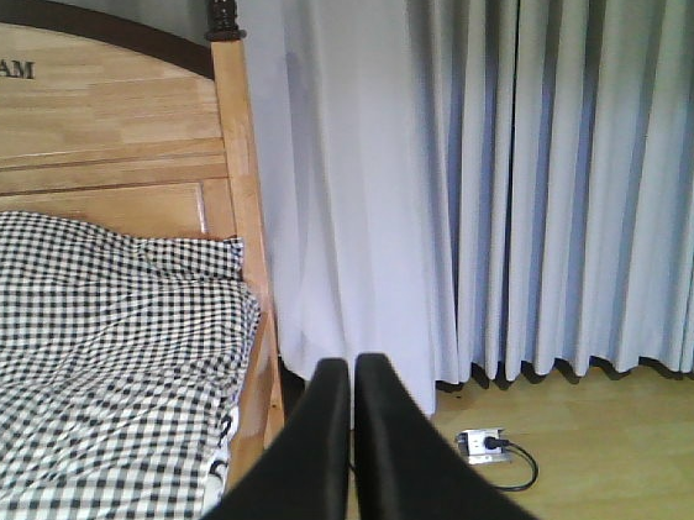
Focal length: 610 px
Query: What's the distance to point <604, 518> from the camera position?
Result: Close to 53.9in.
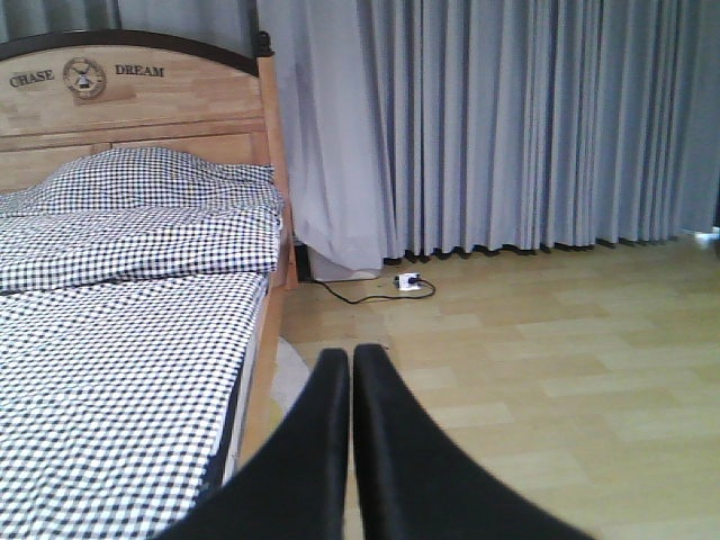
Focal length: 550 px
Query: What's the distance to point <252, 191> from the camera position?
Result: Close to 87.2in.
